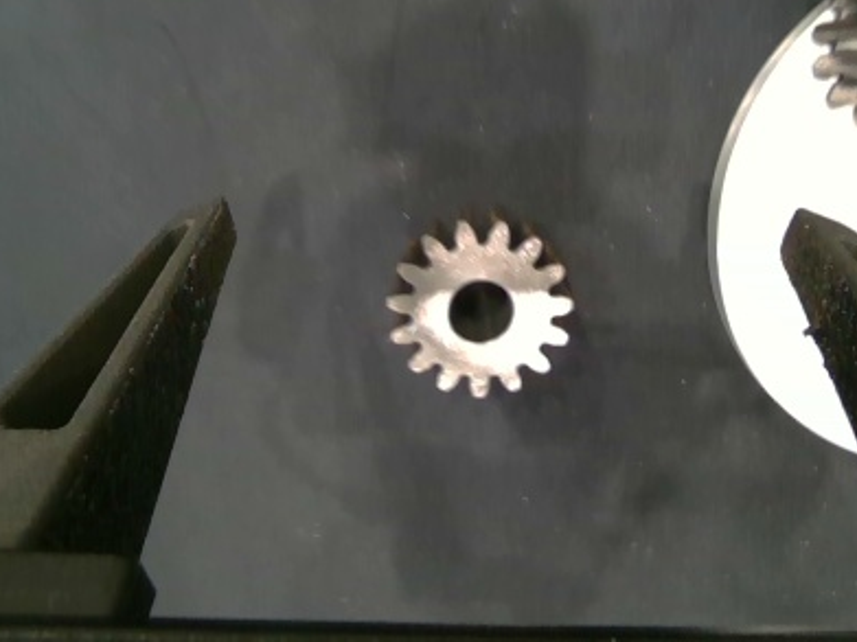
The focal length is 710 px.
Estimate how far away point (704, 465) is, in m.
0.203
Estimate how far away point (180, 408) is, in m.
0.100
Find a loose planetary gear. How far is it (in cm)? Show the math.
Pixel: (483, 310)
Opposite edges: (398, 293), (554, 321)
Span in the image = sqrt((554 - 398)^2 + (321 - 293)^2) = 158 px
Actual span: about 3.9 cm
Depth = focal length * actual span / span in the image = 710 * 3.9 / 158 = 17.5 cm
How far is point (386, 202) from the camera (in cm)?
18.5
